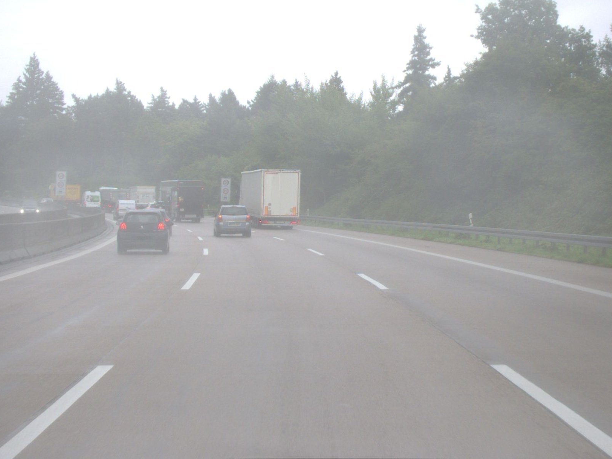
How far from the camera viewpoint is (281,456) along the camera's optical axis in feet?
26.8

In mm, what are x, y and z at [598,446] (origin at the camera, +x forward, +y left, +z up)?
(8399, -1878, -1385)

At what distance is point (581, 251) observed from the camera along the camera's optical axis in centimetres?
4025

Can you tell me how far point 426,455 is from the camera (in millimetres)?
8061

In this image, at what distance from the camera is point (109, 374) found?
12.1 m

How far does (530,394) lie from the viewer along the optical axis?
10843 millimetres

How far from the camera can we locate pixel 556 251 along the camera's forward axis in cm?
4339

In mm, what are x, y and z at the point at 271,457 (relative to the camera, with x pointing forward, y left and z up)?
(8062, 213, -1389)

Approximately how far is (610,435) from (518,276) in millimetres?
20597

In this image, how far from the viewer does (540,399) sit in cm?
1059

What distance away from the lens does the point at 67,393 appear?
421 inches

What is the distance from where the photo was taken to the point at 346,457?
813cm

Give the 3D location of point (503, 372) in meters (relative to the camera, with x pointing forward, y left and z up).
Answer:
(12.28, -1.86, -1.33)
